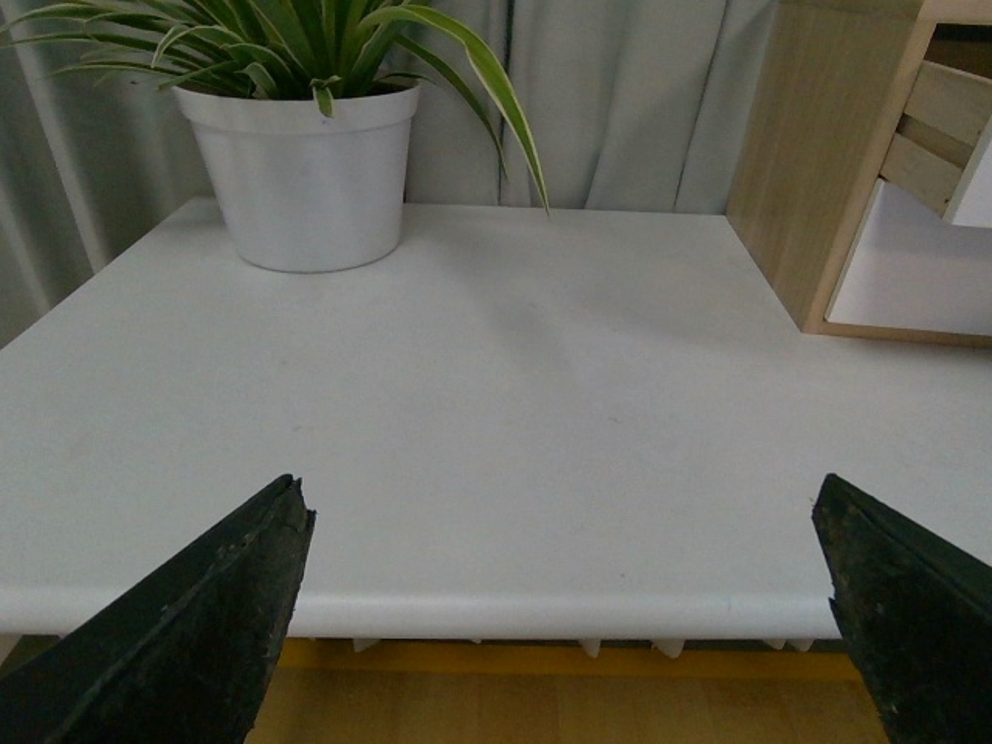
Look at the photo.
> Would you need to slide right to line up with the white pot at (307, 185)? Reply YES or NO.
NO
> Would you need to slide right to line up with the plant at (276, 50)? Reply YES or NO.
NO
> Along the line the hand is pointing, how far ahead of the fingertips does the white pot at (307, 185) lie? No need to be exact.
38 cm
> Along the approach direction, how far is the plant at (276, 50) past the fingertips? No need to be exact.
36 cm
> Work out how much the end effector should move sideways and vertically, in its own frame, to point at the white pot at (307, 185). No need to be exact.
15 cm to the left, 3 cm down
